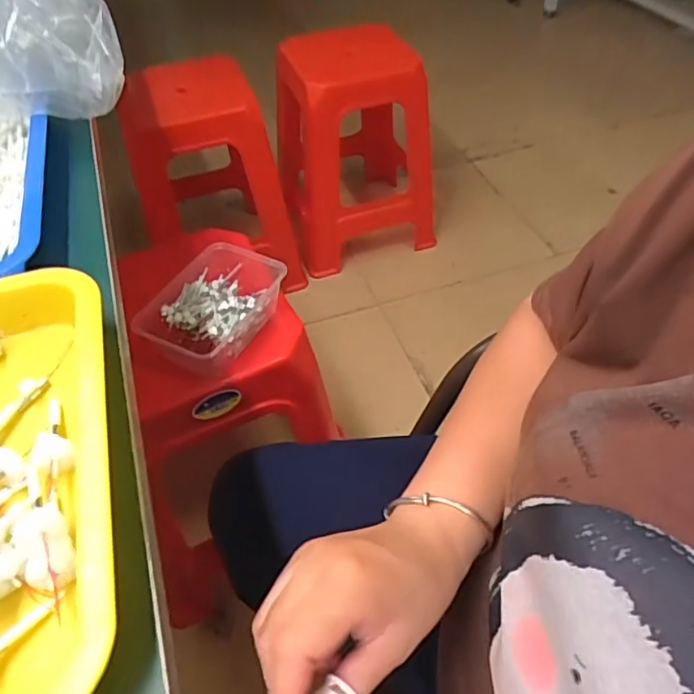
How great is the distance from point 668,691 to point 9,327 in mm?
383

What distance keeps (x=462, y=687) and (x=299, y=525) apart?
21.3 cm

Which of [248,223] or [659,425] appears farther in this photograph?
[248,223]

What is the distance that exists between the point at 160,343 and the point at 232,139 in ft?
2.207

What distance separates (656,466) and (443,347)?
106.3cm

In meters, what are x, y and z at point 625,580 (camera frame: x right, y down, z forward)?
(0.111, 0.093, 0.227)

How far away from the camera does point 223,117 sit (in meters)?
1.073

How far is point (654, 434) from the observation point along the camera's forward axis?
24.3 centimetres

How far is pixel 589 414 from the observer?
263mm

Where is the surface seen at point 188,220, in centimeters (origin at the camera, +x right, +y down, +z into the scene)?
(-43.0, -34.2, 154.7)

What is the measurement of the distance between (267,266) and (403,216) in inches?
29.59

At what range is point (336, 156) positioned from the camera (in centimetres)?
124.5

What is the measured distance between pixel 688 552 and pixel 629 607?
31 millimetres

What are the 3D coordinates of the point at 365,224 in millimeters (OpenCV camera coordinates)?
(45, -300, 1403)

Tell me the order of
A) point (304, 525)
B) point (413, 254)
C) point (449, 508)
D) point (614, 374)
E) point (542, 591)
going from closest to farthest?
point (542, 591) → point (614, 374) → point (449, 508) → point (304, 525) → point (413, 254)

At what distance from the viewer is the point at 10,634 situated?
0.808 ft

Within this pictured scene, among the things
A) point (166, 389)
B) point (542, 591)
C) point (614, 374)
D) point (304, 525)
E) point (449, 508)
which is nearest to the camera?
point (542, 591)

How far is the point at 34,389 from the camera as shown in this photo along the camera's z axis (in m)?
0.328

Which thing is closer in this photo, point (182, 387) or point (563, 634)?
point (563, 634)

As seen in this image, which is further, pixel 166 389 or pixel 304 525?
pixel 166 389

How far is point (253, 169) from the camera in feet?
4.157

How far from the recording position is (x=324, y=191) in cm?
133.9

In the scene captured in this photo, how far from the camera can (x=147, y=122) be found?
4.072ft
